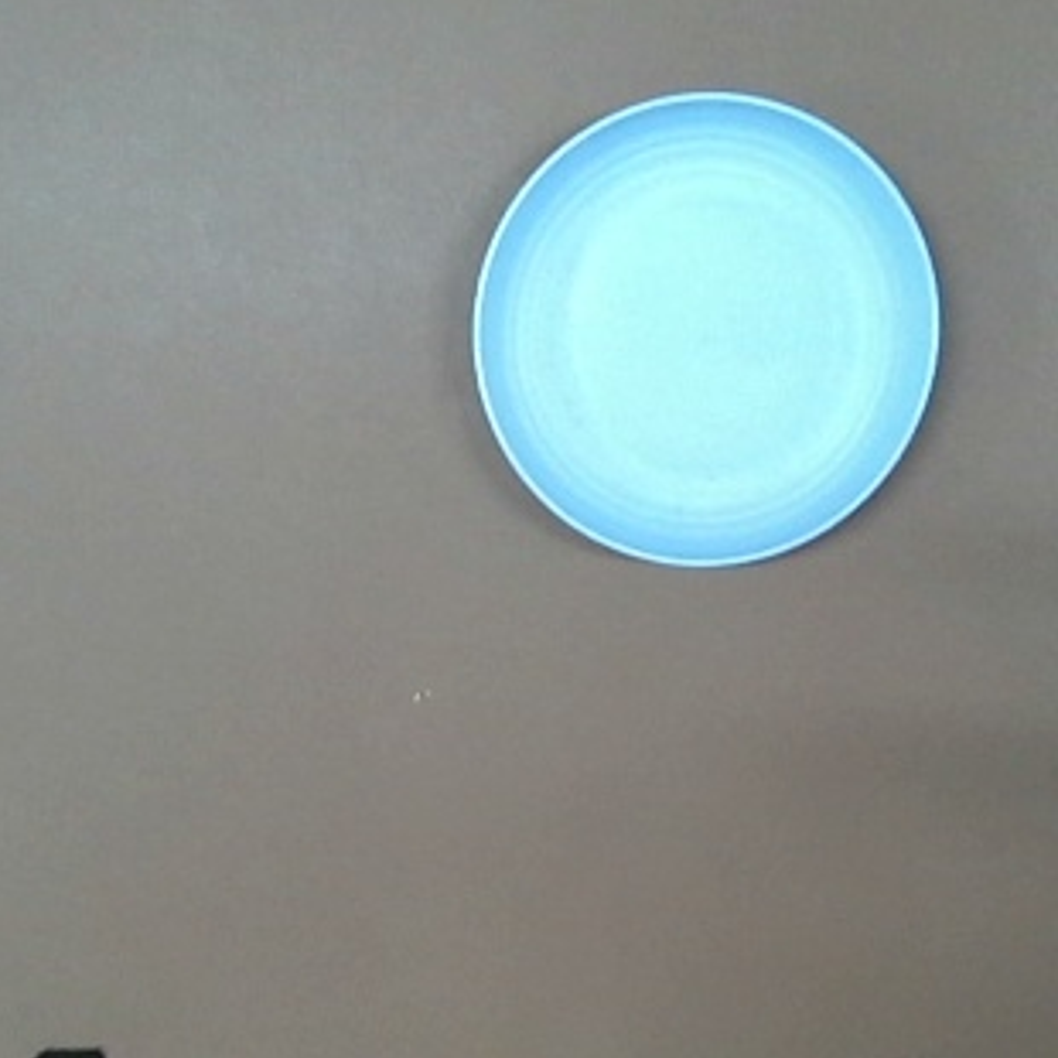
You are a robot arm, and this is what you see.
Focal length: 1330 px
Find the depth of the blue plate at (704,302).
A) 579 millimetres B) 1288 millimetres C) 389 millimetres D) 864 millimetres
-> A
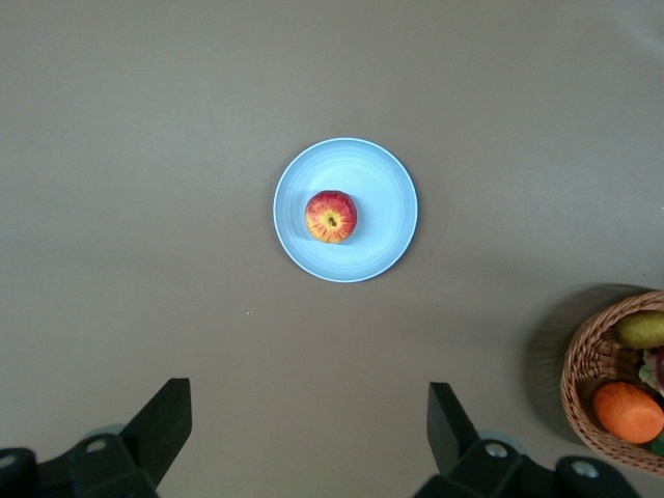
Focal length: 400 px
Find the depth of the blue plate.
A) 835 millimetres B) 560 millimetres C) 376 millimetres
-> B
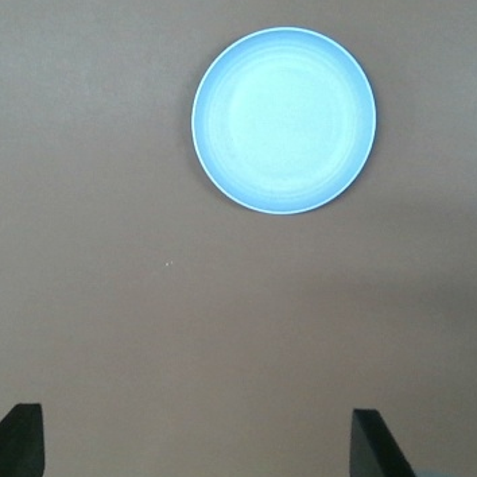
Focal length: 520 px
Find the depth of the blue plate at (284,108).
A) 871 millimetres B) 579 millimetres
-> B
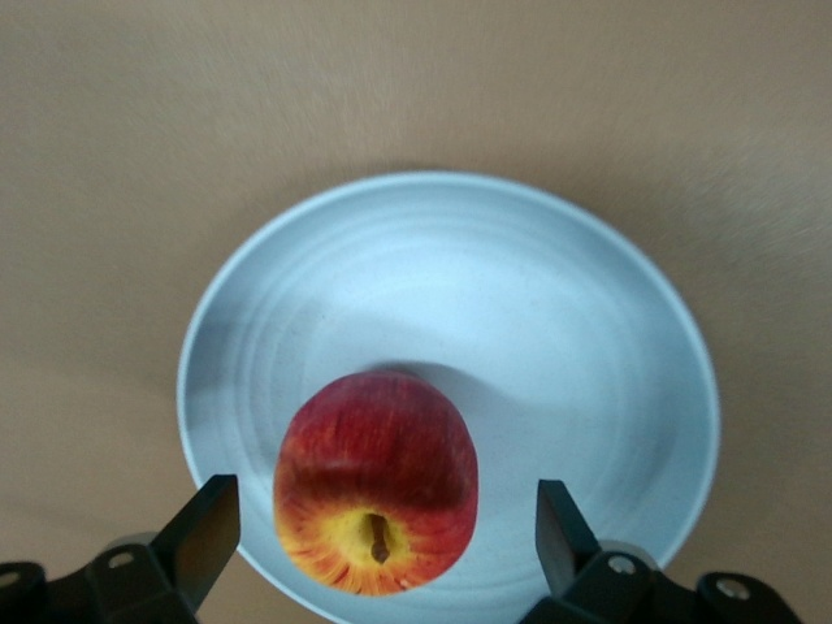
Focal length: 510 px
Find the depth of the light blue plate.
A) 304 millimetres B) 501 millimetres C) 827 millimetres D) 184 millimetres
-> D
